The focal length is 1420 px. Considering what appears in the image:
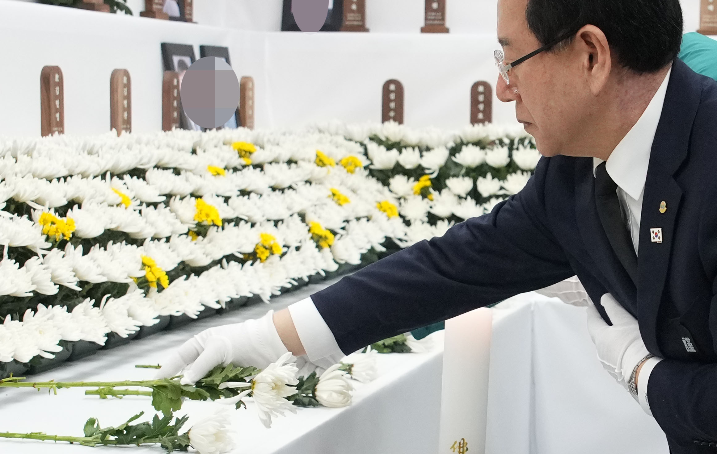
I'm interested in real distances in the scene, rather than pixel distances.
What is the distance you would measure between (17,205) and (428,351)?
0.81 metres

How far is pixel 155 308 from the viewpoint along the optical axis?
2.29 meters

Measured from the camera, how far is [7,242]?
1968mm

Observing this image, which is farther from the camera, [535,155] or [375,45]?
[375,45]

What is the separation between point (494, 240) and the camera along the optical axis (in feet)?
6.02

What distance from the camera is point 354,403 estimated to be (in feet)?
6.69

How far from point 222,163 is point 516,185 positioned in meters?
1.10

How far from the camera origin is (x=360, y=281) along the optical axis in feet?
6.15

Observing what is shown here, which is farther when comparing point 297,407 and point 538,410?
point 538,410

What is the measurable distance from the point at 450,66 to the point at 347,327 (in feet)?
11.9

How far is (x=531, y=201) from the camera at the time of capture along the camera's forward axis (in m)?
1.80

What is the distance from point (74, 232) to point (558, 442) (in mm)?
1634

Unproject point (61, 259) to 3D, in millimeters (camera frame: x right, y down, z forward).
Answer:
(-440, 48, 2076)

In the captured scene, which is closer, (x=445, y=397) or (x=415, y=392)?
(x=445, y=397)

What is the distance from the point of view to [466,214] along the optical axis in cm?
371

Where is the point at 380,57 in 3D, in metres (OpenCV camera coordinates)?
(0.08, -0.64, 5.43)

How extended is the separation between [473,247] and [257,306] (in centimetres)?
123

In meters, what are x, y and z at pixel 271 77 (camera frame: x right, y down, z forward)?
(-0.34, -0.58, 5.48)

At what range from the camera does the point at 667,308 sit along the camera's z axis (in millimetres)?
1548

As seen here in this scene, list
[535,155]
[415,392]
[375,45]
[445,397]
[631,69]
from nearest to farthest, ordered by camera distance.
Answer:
[631,69] → [445,397] → [415,392] → [535,155] → [375,45]

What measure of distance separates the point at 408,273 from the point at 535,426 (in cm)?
170

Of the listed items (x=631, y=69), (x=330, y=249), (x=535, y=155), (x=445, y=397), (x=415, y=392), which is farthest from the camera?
(x=535, y=155)

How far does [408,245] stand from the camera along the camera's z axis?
2.59 meters
